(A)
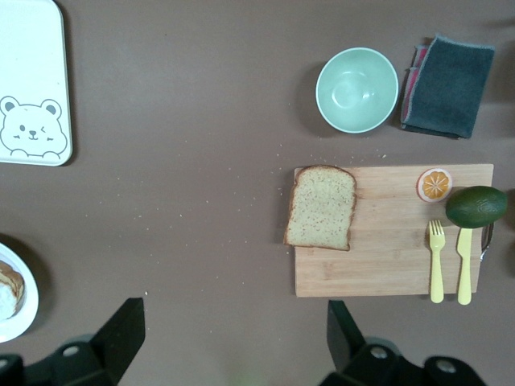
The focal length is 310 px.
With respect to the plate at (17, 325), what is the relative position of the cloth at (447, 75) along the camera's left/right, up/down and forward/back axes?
75.1 centimetres to the right, then 43.2 centimetres up, then 10.7 centimetres back
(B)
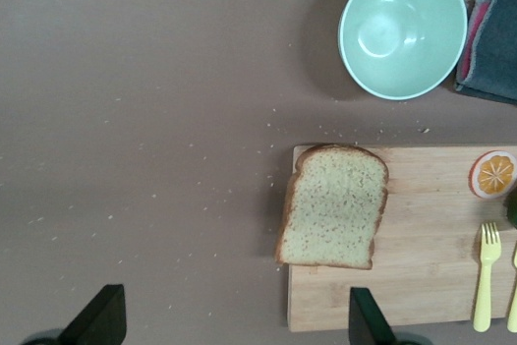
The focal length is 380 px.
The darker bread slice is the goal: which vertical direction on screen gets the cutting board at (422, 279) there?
up
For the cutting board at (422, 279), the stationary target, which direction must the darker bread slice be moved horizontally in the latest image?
right
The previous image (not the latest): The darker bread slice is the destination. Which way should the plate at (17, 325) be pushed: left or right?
right
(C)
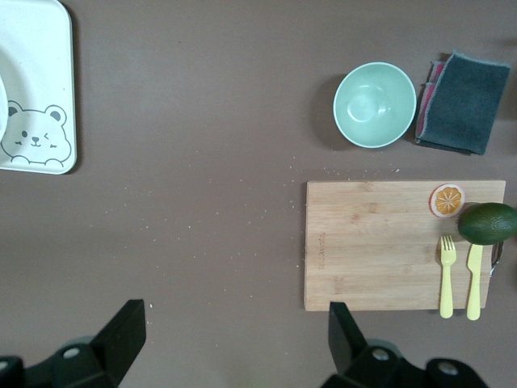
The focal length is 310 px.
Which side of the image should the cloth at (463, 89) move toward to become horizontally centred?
left
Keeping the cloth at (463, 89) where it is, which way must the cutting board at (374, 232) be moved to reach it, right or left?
right
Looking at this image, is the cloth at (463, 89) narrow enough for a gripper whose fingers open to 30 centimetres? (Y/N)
Y
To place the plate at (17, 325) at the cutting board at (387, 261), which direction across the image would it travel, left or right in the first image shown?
right
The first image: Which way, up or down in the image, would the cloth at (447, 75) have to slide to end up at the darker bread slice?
down
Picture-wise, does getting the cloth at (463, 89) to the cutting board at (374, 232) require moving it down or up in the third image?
down
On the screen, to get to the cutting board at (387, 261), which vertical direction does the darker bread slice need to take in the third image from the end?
down
